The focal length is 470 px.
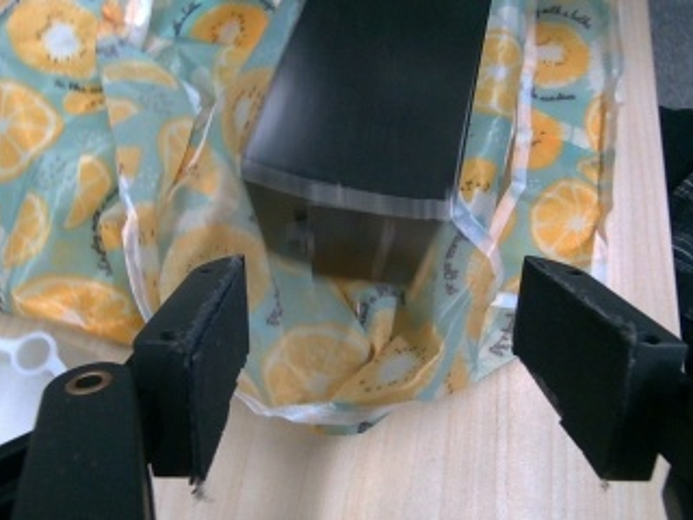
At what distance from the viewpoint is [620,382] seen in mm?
71

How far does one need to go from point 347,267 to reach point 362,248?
2.0cm

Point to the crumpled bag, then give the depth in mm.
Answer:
(46, 163), 198 mm

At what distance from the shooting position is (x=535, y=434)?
202 mm

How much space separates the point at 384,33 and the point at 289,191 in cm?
6.6

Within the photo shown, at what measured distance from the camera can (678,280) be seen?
27.3 cm

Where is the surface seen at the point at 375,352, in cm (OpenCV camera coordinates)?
(1.2, 3.7, 19.0)

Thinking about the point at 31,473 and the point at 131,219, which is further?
the point at 131,219

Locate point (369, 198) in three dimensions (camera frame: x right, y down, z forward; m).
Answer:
(0.007, -0.018, 0.140)

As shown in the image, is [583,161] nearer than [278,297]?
No

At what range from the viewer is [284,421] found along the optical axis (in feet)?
0.66

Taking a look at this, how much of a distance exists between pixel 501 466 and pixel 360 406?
0.257 feet

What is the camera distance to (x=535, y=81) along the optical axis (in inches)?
10.52

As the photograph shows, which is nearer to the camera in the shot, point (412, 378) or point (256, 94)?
point (412, 378)

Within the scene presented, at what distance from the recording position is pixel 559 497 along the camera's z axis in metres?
0.19

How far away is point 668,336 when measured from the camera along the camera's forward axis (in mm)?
70

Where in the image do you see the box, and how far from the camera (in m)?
[367, 131], 0.146 m

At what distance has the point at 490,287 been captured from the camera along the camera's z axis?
0.596 feet

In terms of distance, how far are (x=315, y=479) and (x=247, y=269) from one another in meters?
0.09
